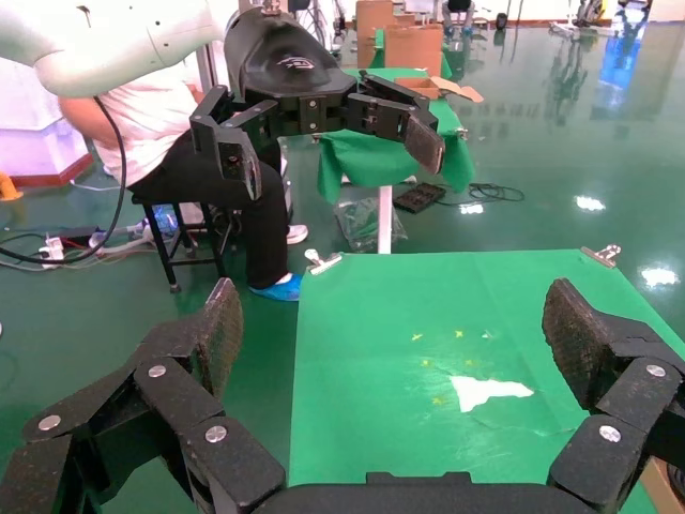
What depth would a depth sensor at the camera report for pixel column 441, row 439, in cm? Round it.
57
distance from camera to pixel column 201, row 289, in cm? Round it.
190
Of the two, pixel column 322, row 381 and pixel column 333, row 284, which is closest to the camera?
pixel column 322, row 381
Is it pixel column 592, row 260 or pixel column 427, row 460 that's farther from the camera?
pixel column 592, row 260
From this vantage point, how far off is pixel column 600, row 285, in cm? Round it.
82
